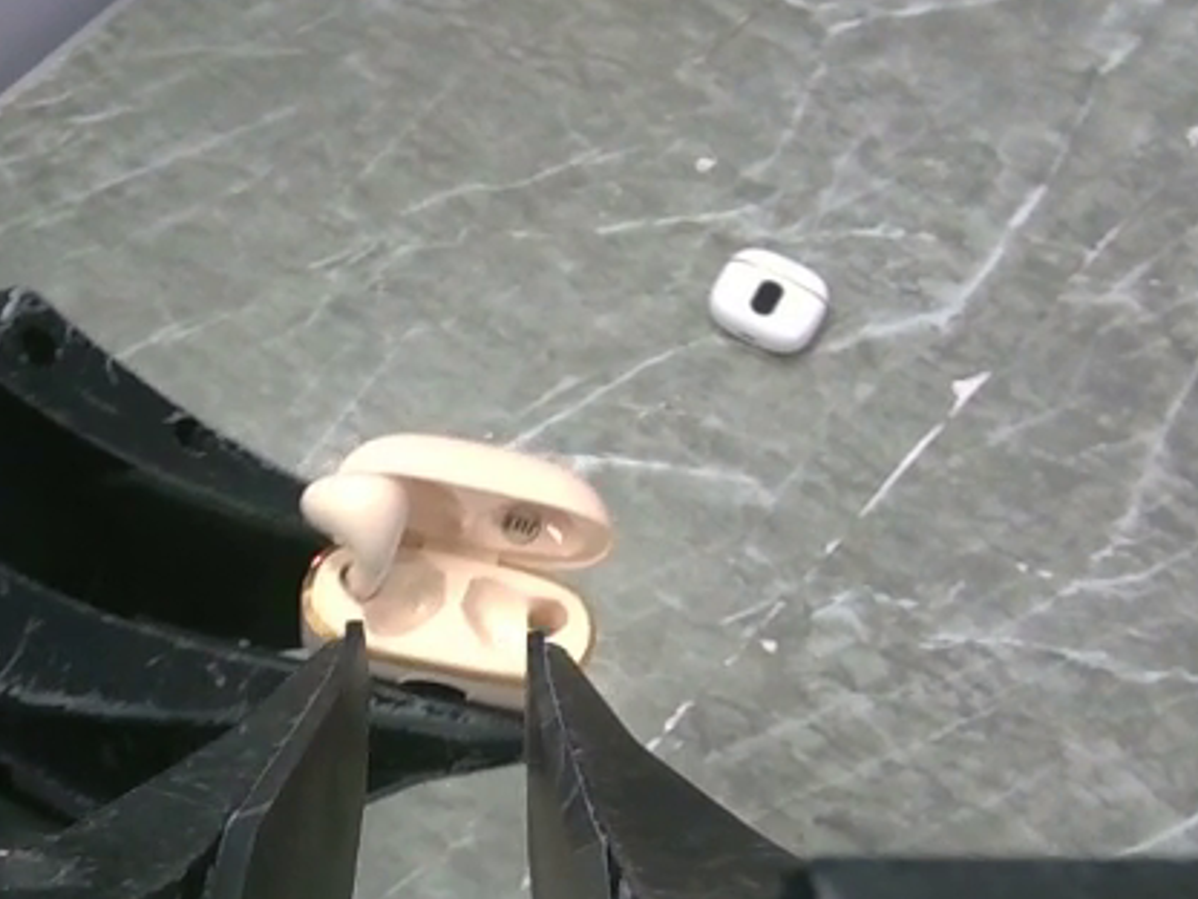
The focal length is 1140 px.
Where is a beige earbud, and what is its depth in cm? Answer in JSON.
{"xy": [358, 511], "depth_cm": 19.4}
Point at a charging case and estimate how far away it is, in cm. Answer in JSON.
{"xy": [499, 520], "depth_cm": 20.7}
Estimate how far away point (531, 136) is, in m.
0.608
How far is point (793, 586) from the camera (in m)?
0.518
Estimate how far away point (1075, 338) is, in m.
0.547
